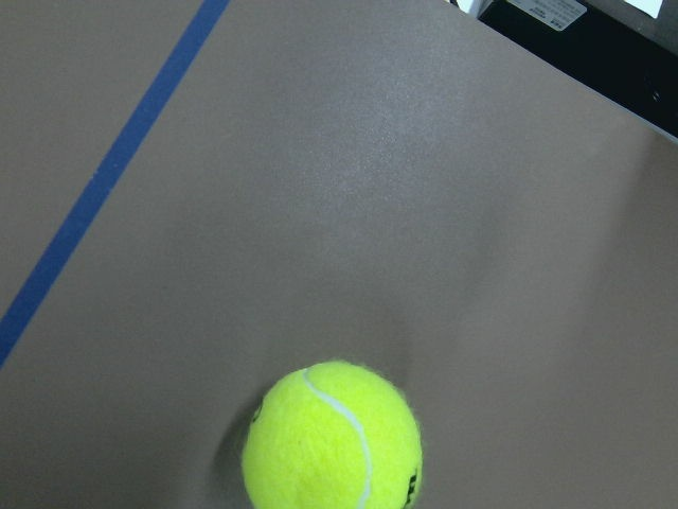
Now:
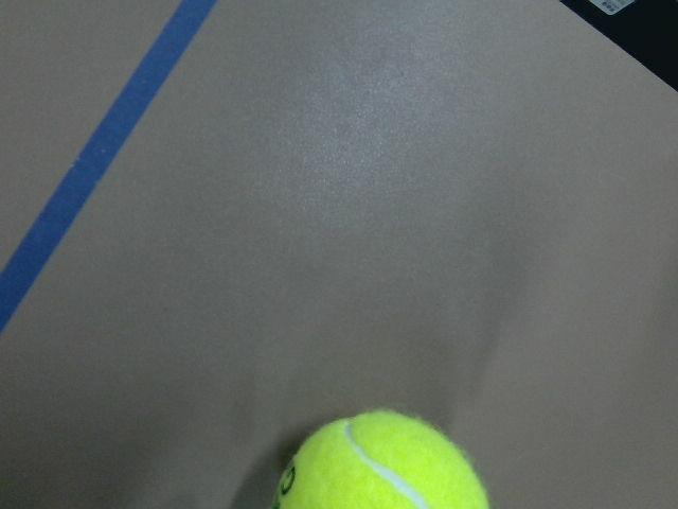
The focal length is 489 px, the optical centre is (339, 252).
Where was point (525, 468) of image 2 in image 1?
[492, 419]
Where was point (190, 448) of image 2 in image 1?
[186, 394]
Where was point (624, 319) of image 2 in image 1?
[585, 285]
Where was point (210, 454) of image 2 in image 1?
[204, 400]
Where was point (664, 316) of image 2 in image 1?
[624, 283]
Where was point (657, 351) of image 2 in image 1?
[618, 315]
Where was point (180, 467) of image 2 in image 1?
[178, 411]
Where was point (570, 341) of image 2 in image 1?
[532, 305]
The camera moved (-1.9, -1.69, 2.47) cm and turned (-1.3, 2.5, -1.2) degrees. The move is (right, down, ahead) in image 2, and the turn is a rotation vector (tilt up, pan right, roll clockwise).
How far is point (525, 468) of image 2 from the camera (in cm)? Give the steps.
Match in image 1: (492, 419)
Lens distortion: small
Without the rotation = (492, 419) rotated by (1.3, -2.5, 1.2) degrees = (465, 408)
Disparity in x = 465 − 525 = -60 px
Pixels from centre = 465 − 339 = 126 px
Depth = (focal length × move right − pixels from centre × move ahead) ÷ disparity = (489 × (-1.9) − 126 × 2.47) ÷ (-60) = (-929.1 − 311.22) ÷ (-60) = -1240.32 ÷ (-60) = 20.7 cm
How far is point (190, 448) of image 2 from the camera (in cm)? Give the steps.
Match in image 1: (186, 394)
Lens distortion: small
Without the rotation = (186, 394) rotated by (1.3, -2.5, 1.2) degrees = (160, 381)
Disparity in y = 381 − 448 = -67 px
Pixels from centre = 381 − 252 = 129 px
Depth = (focal length × move down − pixels from centre × move ahead) ÷ disparity = (489 × (-1.69) − 129 × 2.47) ÷ (-67) = (-826.41 − 318.63) ÷ (-67) = -1145.04 ÷ (-67) = 17.1 cm
